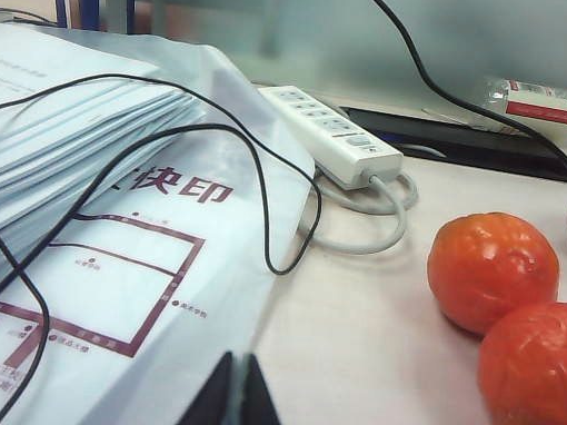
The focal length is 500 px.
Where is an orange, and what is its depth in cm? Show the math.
Pixel: (494, 270)
Edges: (434, 295), (545, 238)
Size in pixels = √((545 - 434)² + (295 - 238)²) = 125 px
Actual size ≈ 7.6 cm
Depth = focal length × actual size / size in pixels = 500 × 7.6 / 125 = 30.4 cm
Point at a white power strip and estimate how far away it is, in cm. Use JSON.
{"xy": [329, 136], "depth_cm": 46.7}
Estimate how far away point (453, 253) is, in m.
0.309
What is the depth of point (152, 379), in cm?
25.1
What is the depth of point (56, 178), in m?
0.314
